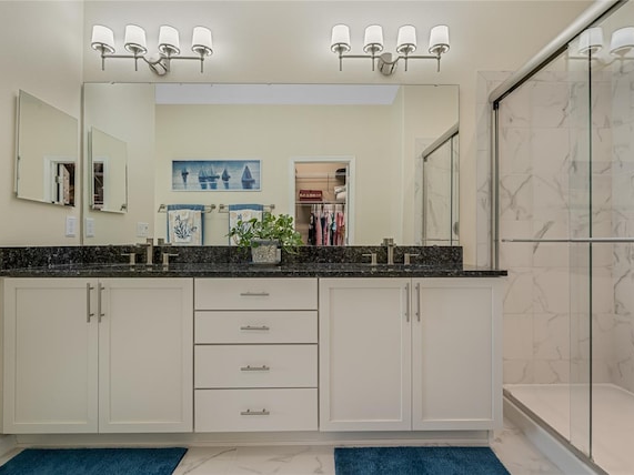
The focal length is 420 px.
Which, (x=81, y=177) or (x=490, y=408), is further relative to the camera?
(x=81, y=177)

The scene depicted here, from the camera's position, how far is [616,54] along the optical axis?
5.81 feet

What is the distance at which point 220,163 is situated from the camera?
2.47 m

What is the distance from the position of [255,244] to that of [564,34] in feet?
5.81

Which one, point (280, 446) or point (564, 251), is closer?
point (280, 446)

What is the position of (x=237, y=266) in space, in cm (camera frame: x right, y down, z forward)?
(-41, 15, 218)

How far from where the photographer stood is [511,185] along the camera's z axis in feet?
8.39

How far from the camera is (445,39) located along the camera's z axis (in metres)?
2.38

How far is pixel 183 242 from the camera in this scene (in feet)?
8.18

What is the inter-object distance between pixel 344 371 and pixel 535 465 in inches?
37.0

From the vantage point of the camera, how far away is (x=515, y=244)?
102 inches

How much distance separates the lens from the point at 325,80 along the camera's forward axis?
2.53 m

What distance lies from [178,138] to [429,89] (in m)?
1.53

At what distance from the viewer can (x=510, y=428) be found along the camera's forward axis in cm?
220

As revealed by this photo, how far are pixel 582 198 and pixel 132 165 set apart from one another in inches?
94.2

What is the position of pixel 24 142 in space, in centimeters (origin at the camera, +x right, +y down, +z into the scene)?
(-141, -46, 205)

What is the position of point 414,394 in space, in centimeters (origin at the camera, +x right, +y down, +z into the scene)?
(45, 73, 192)

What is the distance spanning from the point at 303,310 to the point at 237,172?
1.00m

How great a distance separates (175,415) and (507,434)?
1656 millimetres

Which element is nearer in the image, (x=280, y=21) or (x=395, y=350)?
(x=395, y=350)

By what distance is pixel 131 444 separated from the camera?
203 centimetres
